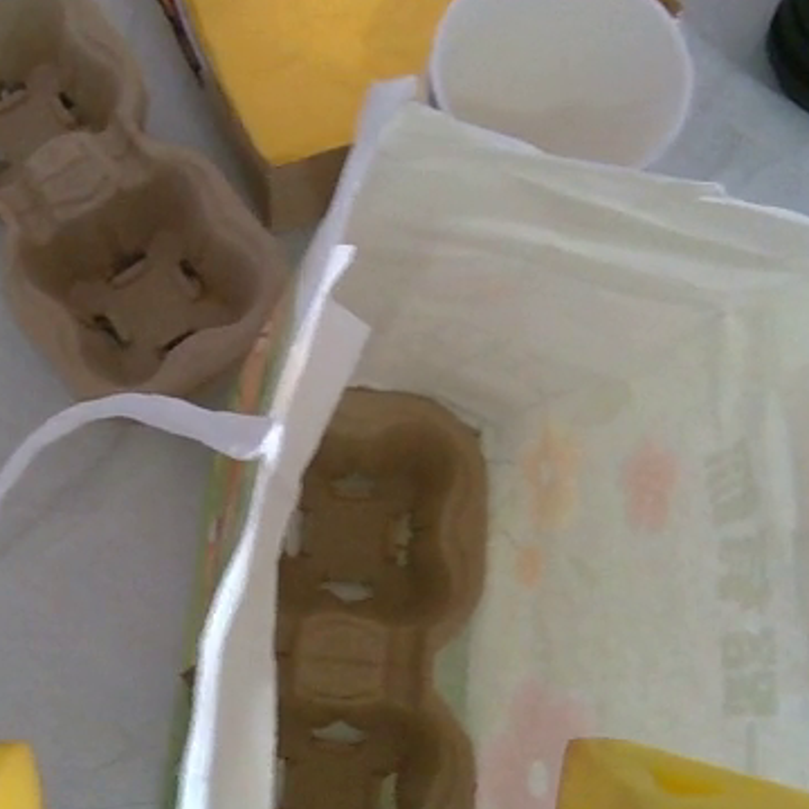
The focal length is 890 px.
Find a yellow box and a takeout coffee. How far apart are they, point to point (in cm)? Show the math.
Yellow box: at (349, 3), depth: about 42.1 cm
Takeout coffee: at (562, 57), depth: about 29.6 cm
Difference across the image: about 10.4 cm
Depth difference = 42.1 - 29.6 = 12.5 cm
Total distance = sqrt(difference across the image^2 + depth difference^2) = sqrt(10.4^2 + 12.5^2) = 16.3 cm
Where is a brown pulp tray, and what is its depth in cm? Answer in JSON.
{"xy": [374, 655], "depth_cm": 35.0}
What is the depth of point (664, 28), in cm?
29.5
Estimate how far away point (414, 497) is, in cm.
39.0
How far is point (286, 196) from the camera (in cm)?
40.4
